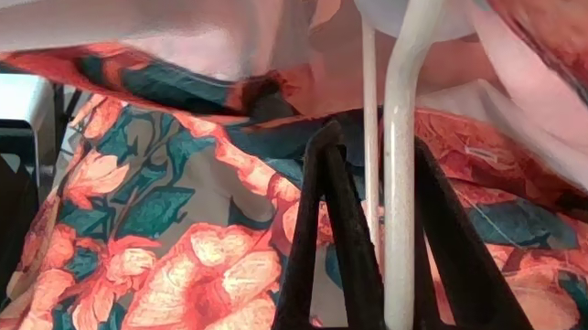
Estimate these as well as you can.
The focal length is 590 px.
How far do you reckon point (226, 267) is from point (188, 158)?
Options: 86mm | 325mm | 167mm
86mm
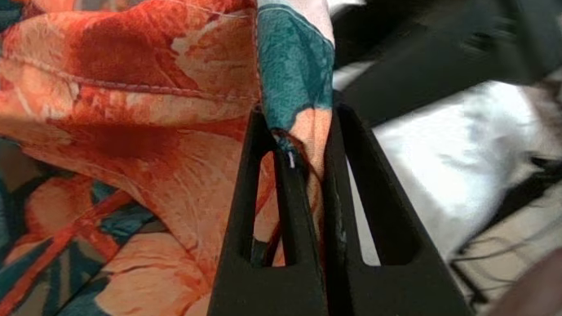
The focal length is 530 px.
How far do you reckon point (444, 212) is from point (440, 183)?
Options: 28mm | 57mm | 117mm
57mm
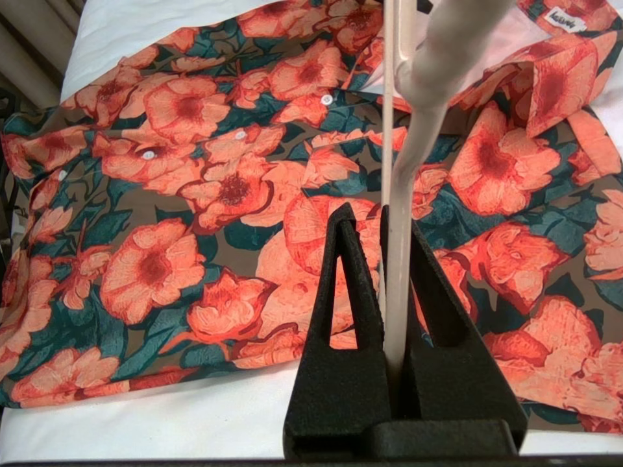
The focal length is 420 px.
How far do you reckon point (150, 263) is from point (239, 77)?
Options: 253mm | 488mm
253mm
